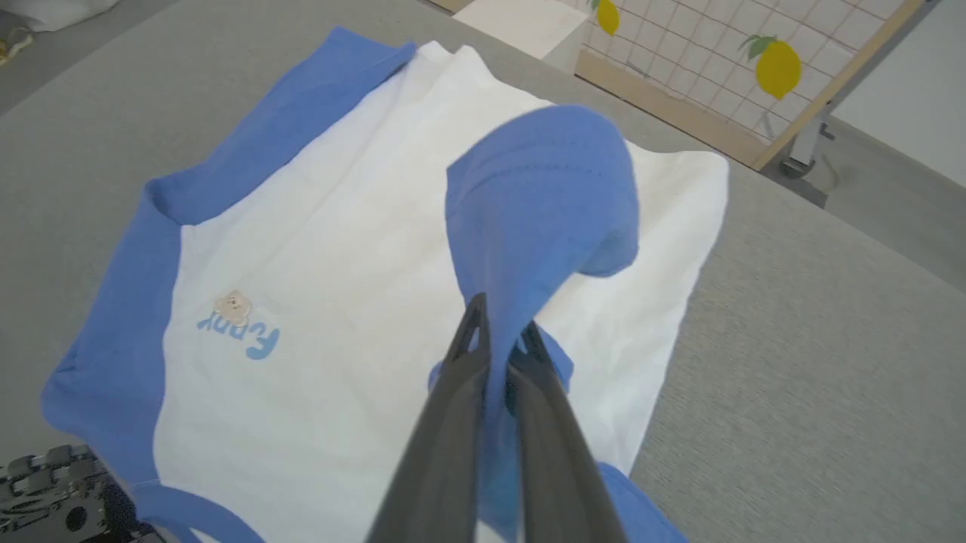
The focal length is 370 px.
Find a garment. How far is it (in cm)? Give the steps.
Location: (339, 249)
Opposite edges: (109, 267), (677, 335)
Apparent span = sqrt((677 - 109)^2 + (335 - 267)^2) = 572 px
Actual span ≈ 39.7 cm
Depth = focal length * actual span / apparent span = 370 * 39.7 / 572 = 25.7 cm
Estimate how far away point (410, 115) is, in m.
0.312
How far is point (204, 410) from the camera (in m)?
0.232
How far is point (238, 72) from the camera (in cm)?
36.1
